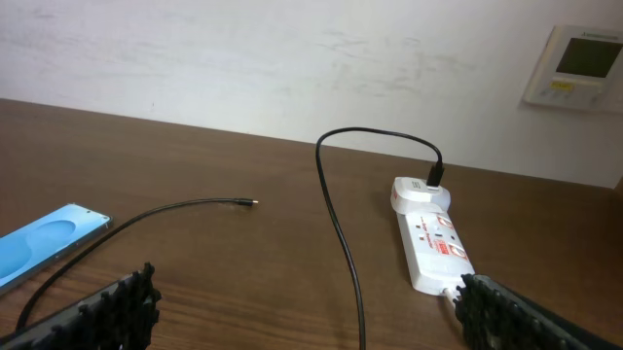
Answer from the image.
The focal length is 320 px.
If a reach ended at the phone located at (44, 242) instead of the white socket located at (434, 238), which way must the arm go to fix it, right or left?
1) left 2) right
2
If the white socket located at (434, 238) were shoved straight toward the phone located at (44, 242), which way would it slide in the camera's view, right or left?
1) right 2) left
2
